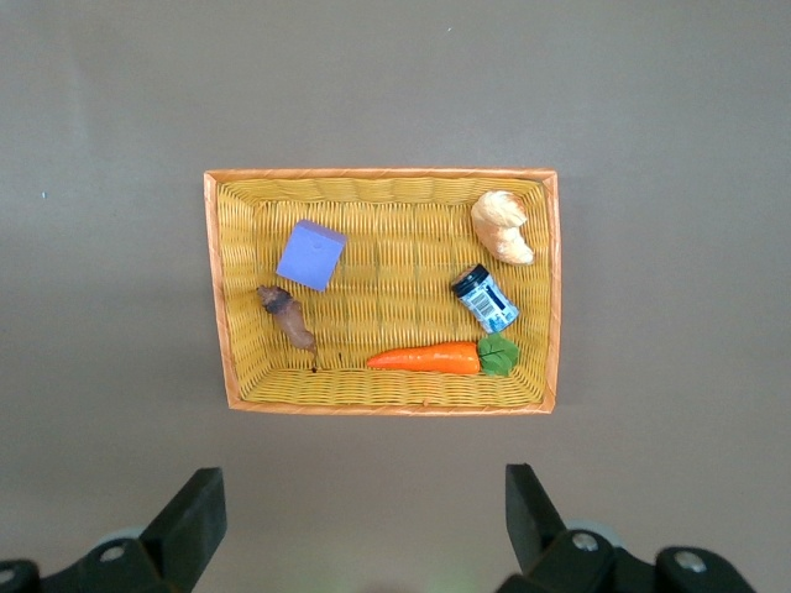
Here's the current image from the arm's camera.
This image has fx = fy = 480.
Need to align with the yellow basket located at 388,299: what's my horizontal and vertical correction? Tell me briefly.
0.003 metres to the right and 0.007 metres up, roughly.

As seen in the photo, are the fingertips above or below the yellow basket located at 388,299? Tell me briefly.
In the photo, the fingertips are below the yellow basket located at 388,299.

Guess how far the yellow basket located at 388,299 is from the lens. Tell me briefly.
Depth: 0.609 metres.

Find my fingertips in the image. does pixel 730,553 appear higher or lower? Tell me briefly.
Pixel 730,553 is lower in the image.

